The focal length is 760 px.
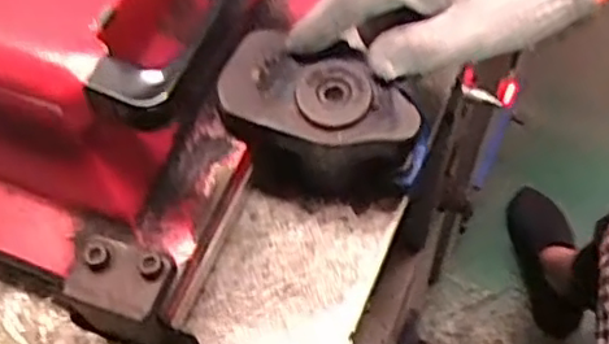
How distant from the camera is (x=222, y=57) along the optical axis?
419mm

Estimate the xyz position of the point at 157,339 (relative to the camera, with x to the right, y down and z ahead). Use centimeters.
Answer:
(-8.3, 9.5, 43.6)

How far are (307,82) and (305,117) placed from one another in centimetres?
2.2

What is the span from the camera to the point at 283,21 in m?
0.488

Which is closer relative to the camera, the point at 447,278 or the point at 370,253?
the point at 370,253

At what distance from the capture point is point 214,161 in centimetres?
43.3

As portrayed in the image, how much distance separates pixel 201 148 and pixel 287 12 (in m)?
0.110

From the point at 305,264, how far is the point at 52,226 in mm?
145

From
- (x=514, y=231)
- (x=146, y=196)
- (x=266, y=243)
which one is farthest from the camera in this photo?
(x=514, y=231)

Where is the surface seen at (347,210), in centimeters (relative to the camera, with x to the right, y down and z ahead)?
(2.6, 2.4, 46.8)

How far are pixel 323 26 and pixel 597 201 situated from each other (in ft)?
4.241

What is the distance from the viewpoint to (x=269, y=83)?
431 mm

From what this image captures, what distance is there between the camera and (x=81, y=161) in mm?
398

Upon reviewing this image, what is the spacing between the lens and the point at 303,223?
466mm

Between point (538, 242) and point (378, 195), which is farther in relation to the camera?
point (538, 242)

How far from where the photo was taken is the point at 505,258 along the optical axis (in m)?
1.367

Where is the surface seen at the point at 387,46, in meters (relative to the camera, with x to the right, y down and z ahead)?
(0.045, -0.069, 0.415)

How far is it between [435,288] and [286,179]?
935 mm

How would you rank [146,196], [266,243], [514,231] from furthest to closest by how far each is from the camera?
1. [514,231]
2. [266,243]
3. [146,196]

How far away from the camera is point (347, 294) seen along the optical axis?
1.456 feet

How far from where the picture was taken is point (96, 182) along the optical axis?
40.5 centimetres

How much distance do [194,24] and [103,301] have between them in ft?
0.524
